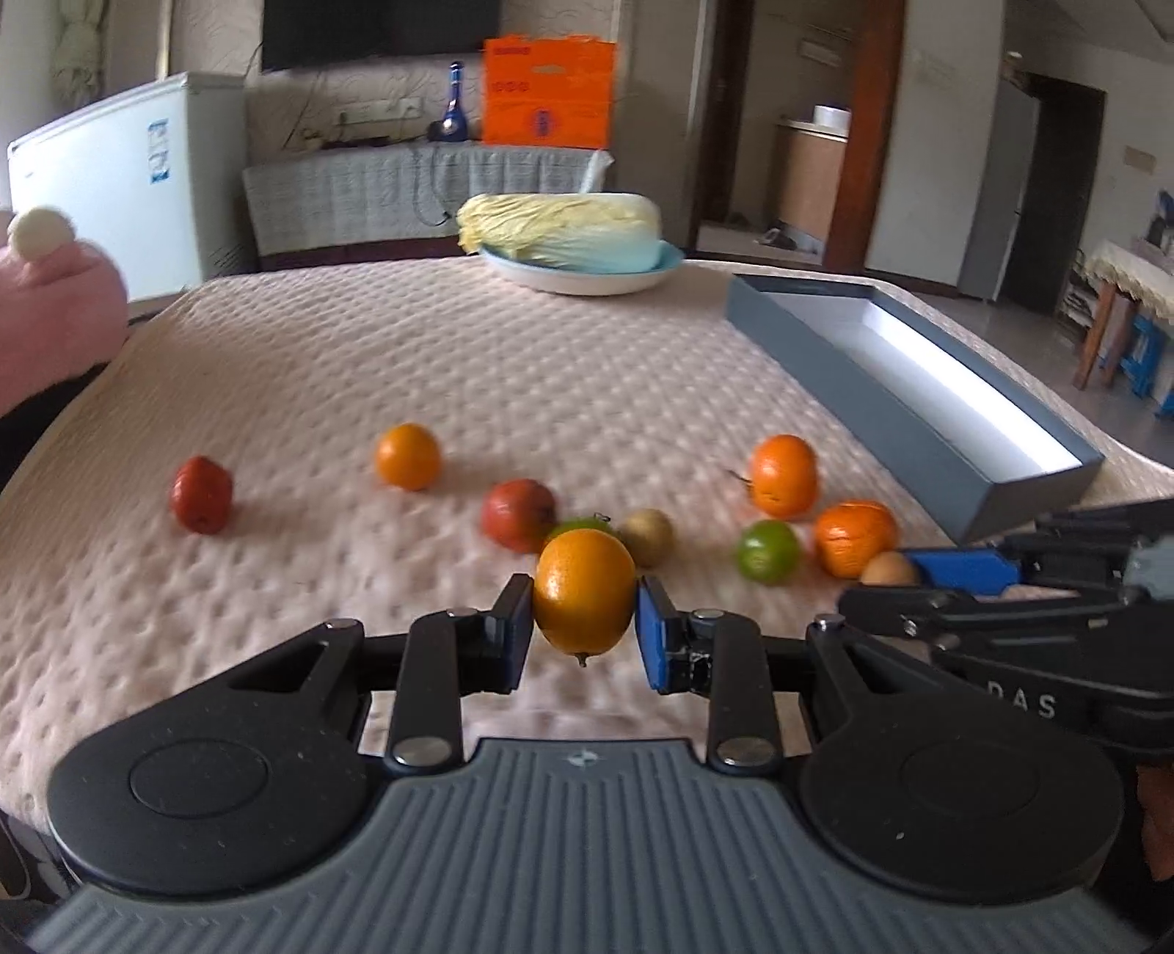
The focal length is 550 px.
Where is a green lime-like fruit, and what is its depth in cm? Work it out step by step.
Position in the image: (767, 551)
Endpoints: (760, 584), (778, 521)
Span in pixels = sqrt((778 - 760)**2 + (584 - 521)**2) = 66 px
True span ~ 2.6 cm
Distance from the camera = focal length * true span / span in pixels = 550 * 2.6 / 66 = 21.7 cm
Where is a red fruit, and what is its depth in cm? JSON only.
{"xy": [200, 492], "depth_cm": 19.5}
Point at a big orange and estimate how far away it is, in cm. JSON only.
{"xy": [584, 591], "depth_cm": 13.8}
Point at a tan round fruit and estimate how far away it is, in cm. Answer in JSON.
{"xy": [648, 536], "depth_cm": 21.3}
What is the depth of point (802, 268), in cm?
257.1
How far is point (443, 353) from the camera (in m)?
0.368
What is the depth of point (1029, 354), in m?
2.151
